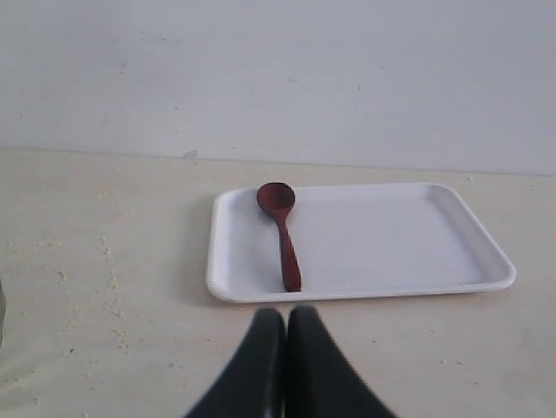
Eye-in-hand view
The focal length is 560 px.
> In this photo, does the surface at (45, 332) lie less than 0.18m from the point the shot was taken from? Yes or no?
no
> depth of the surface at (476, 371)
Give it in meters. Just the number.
0.393
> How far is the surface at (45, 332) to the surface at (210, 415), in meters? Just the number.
0.400
